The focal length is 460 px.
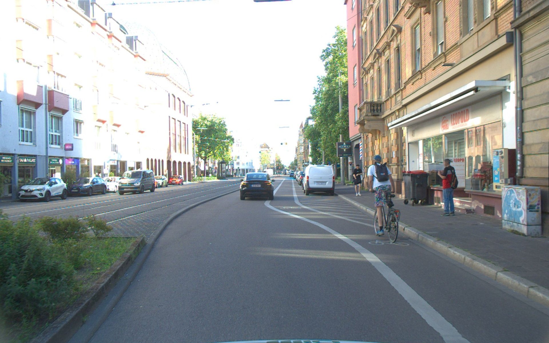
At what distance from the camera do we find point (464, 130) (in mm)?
14904

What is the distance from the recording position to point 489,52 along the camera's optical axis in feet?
41.1

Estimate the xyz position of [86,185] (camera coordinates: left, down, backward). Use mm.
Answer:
(16057, 1369, -38434)

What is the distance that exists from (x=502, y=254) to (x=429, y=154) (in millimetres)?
11771

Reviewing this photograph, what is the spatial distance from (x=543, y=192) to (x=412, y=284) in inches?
216

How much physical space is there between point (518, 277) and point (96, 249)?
6686 millimetres

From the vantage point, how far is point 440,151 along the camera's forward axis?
19.4 meters

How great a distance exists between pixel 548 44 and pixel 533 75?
2.79ft

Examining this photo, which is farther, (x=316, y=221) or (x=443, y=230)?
(x=316, y=221)

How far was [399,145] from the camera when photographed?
79.8 ft

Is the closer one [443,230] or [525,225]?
[525,225]

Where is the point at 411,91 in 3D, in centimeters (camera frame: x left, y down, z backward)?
(-611, -337, -2127)

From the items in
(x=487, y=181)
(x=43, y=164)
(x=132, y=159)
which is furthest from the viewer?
(x=132, y=159)

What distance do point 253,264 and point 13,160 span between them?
3018 cm

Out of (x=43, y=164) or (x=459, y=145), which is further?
(x=43, y=164)

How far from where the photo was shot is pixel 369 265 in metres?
7.89

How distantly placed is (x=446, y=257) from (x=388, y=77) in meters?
19.4

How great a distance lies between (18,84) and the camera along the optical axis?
32.7 m

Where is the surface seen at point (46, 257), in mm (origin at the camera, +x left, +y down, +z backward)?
(2315, 847, -4596)

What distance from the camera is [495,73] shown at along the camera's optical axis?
41.1 ft

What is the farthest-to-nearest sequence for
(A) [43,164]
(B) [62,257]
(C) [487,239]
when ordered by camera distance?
(A) [43,164] > (C) [487,239] > (B) [62,257]

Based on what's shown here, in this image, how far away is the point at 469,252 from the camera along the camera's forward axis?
873cm

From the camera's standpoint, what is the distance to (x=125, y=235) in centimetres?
1089
